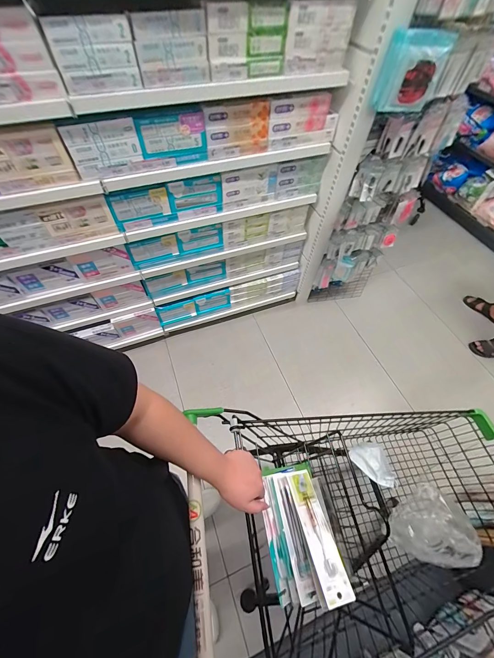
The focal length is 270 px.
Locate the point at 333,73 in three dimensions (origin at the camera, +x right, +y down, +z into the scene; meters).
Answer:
(0.285, -0.845, 0.859)

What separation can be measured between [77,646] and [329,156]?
4.721 ft

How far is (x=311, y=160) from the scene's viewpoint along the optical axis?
3.588 feet

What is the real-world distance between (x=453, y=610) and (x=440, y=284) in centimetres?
179.2

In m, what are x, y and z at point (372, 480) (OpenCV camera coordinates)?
(0.424, 0.513, 0.945)

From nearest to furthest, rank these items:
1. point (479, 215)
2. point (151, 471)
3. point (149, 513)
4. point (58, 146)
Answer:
point (149, 513) < point (151, 471) < point (58, 146) < point (479, 215)

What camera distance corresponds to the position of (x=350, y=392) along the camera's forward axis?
1425 millimetres

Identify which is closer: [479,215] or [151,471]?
[151,471]

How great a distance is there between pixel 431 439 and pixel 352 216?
38.77 inches

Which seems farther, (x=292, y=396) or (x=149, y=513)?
(x=292, y=396)

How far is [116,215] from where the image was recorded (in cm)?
96.2

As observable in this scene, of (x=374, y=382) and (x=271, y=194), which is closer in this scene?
(x=271, y=194)

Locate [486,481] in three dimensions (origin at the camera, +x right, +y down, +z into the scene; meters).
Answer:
(0.690, 0.439, 0.805)

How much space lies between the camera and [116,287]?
1.233m

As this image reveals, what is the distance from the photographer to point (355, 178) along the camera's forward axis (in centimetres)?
113.2

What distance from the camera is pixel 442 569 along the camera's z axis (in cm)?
74.7

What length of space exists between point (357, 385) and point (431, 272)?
49.95 inches

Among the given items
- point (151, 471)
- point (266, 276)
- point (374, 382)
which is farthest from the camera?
point (266, 276)

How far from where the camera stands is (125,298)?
130.2cm

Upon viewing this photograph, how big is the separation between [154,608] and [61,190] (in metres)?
1.044

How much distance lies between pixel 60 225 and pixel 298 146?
91.6cm

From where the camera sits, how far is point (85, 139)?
29.81 inches

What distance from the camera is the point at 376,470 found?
0.949m
